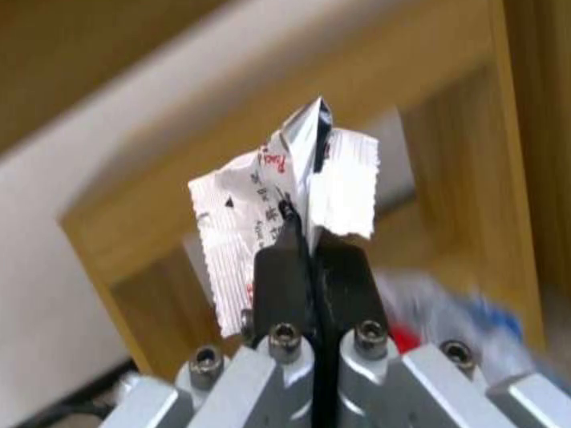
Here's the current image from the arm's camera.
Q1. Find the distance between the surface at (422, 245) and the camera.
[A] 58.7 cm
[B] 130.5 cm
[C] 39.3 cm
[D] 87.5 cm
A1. [D]

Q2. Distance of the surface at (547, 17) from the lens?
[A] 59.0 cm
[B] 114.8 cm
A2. [A]

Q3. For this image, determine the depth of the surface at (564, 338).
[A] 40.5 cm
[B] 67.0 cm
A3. [B]

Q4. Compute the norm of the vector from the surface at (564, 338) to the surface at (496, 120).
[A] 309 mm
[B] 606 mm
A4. [A]

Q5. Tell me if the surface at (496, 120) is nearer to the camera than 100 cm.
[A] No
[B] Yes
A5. [B]

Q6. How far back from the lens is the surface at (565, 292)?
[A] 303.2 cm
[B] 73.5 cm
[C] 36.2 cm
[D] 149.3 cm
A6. [B]

